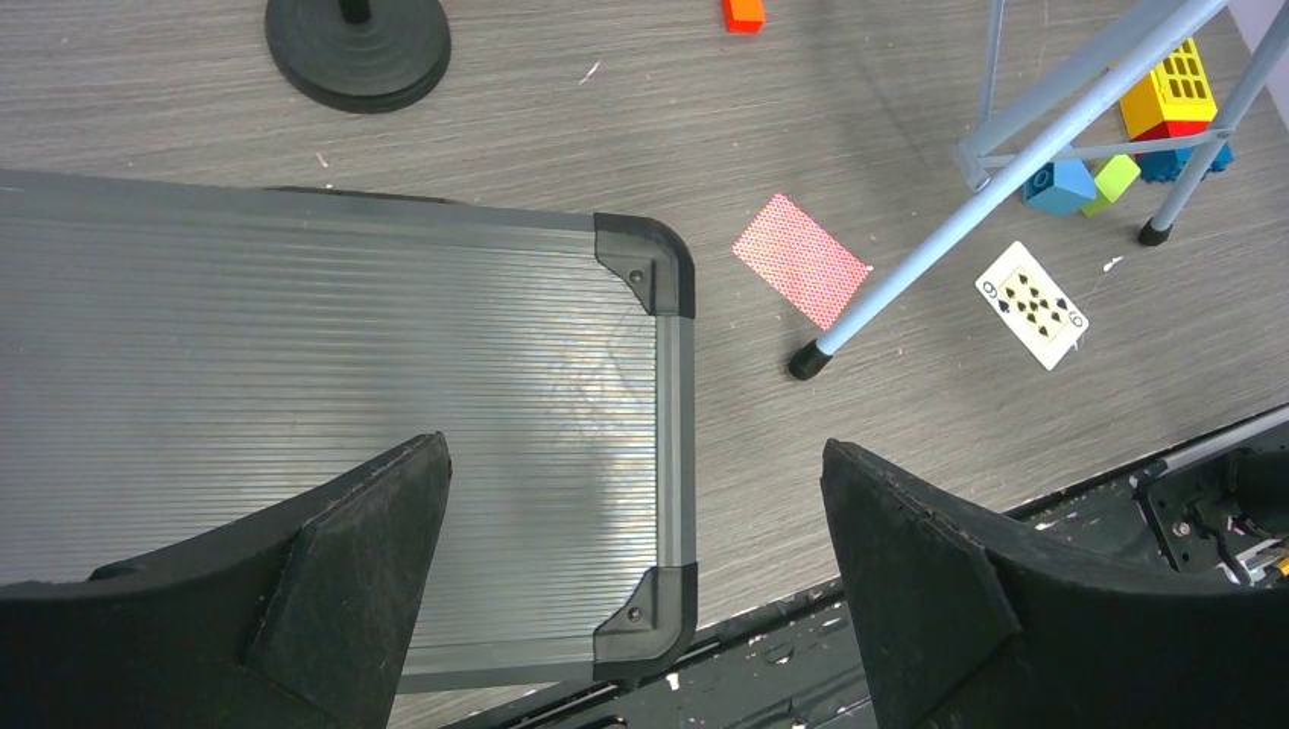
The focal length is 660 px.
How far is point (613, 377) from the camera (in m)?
0.29
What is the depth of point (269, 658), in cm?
7.9
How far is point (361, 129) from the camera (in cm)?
40.8
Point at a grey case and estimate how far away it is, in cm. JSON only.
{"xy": [253, 333], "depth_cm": 26.0}
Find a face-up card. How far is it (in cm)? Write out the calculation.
Location: (1045, 319)
Edge pixels: (994, 261), (1070, 349)
Size in pixels = √((1070 − 994)² + (349 − 261)²) = 116 px
True size ≈ 9.0 cm
Depth = focal length × true size ÷ size in pixels = 660 × 9.0 ÷ 116 = 51.2 cm
